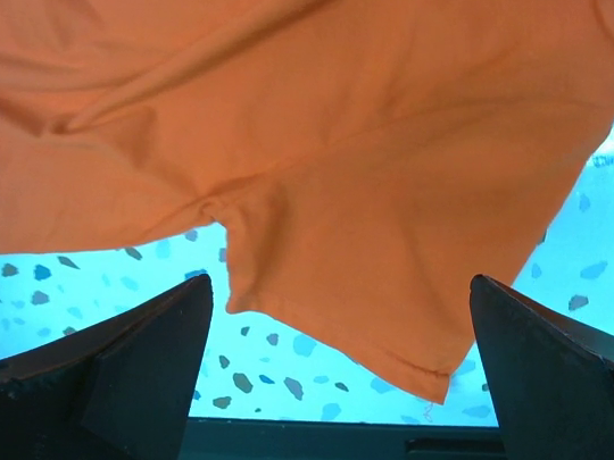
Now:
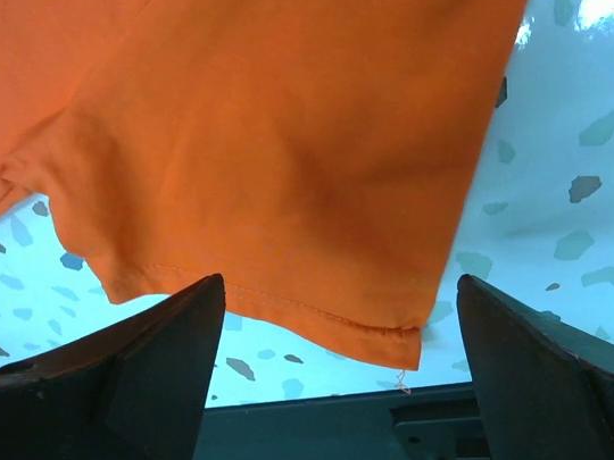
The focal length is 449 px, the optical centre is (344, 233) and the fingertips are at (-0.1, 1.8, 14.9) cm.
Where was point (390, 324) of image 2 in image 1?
[432, 367]
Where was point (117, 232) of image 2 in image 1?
[262, 262]
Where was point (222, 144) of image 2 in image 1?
[357, 223]
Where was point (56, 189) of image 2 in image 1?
[240, 225]
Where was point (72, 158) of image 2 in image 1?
[259, 208]
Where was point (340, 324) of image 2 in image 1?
[396, 360]
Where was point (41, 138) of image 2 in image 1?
[242, 191]
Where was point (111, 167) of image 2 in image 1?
[279, 219]
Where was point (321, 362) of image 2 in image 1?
[363, 393]
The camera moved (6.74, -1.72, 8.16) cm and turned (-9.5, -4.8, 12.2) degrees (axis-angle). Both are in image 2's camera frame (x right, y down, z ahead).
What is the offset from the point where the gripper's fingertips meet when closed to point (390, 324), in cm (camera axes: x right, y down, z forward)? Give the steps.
In image 1: (432, 367)
Lens distortion: small
Without the rotation = (432, 367) rotated by (9.5, 4.8, -12.2) degrees = (487, 267)
Disparity in x = 487 − 390 = 97 px
Pixels from centre = 487 − 344 = 143 px
Depth = (focal length × move right − pixels from centre × move ahead) / disparity = (449 × 6.74 − 143 × 8.16) / 97 = (3026.26 − 1166.88) / 97 = 1859.38 / 97 = 19.2 cm
Right of the camera = (x − centre x) × depth / focal length = (390 − 344) × 19.2 / 449 = 2.0 cm
Down from the camera = (y − centre y) × depth / focal length = (324 − 233) × 19.2 / 449 = 3.9 cm
From the fingertips = (right, down, depth) − fingertips = (2.0, 3.9, 19.2) − (-0.1, 1.8, 14.9) = (2.1, 2.1, 4.3) cm
Between the fingers? no
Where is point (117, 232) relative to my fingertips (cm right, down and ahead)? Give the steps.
In image 1: (262, 262)
Lens distortion: small
Without the rotation = (262, 262) rotated by (9.5, 4.8, -12.2) degrees = (300, 201)
Disparity in x = 300 − 117 = 183 px
Pixels from centre = 300 − 344 = -44 px
Depth = (focal length × move right − pixels from centre × move ahead) / disparity = (449 × 6.74 − (-44) × 8.16) / 183 = (3026.26 − (-359.04)) / 183 = 3385.3 / 183 = 18.5 cm
Right of the camera = (x − centre x) × depth / focal length = (117 − 344) × 18.5 / 449 = -9.4 cm
Down from the camera = (y − centre y) × depth / focal length = (232 − 233) × 18.5 / 449 = 0.0 cm
From the fingertips = (right, down, depth) − fingertips = (-9.4, 0.0, 18.5) − (-0.1, 1.8, 14.9) = (-9.3, -1.8, 3.6) cm
Between the fingers? no
